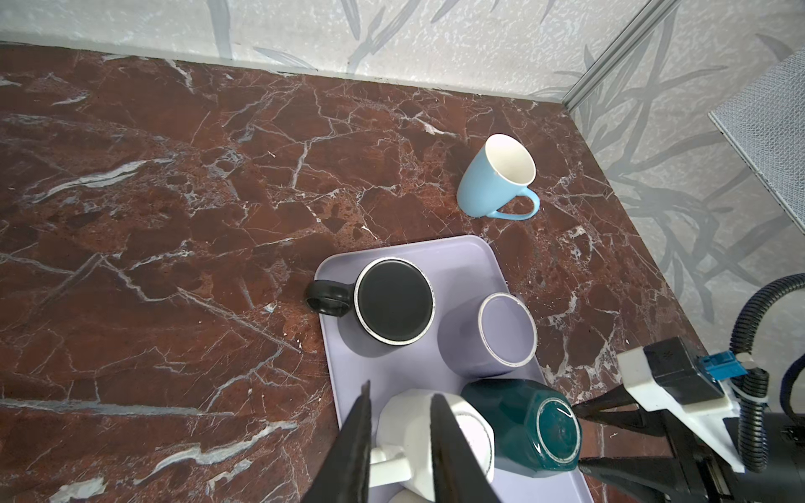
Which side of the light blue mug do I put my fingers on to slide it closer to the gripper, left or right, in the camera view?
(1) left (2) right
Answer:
2
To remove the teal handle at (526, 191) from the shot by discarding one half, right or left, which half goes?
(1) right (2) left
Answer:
1
